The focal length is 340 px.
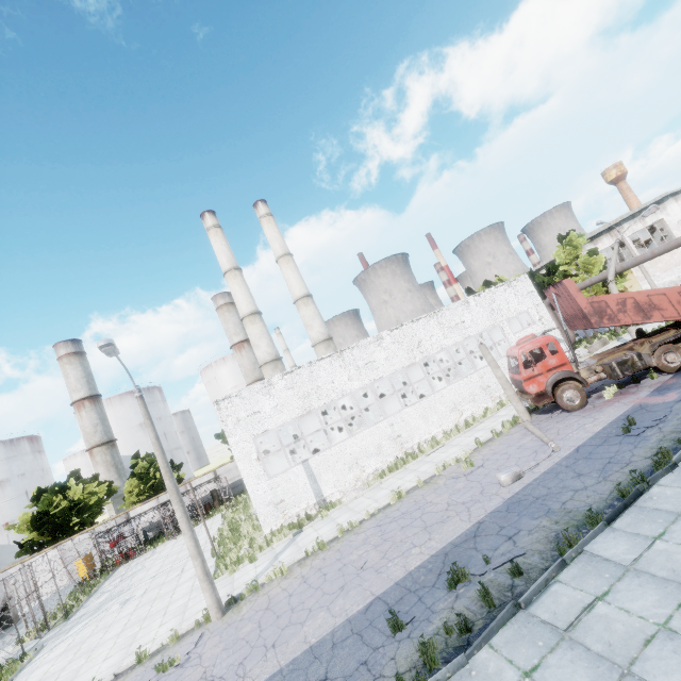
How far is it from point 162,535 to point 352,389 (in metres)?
25.0

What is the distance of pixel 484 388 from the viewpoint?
80.0 ft

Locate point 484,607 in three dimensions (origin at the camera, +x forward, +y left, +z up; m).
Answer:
(7.22, -3.06, -5.65)

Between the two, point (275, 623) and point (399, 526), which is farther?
point (399, 526)

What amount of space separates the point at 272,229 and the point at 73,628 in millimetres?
40425

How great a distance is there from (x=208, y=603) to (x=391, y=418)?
13.3m

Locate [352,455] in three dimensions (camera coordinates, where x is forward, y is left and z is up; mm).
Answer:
(20469, -736, -6940)

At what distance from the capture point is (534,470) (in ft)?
40.1

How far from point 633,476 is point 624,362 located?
26.9ft

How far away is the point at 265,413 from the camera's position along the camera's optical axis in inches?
776

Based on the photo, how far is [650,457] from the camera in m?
9.87

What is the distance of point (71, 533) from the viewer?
1371 inches

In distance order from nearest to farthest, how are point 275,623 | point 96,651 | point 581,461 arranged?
point 275,623, point 581,461, point 96,651

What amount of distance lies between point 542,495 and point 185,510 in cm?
1225

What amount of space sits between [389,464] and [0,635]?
3028 cm

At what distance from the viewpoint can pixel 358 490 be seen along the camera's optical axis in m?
19.0

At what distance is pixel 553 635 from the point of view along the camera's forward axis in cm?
598

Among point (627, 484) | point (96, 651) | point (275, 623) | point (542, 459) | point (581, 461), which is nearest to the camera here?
point (627, 484)

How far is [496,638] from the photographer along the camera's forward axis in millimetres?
6426

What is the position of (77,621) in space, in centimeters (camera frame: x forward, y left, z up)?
(1914, 1480, -1582)

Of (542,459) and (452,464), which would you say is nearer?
(542,459)

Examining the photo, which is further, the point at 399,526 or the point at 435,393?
the point at 435,393

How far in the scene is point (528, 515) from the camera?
977 centimetres
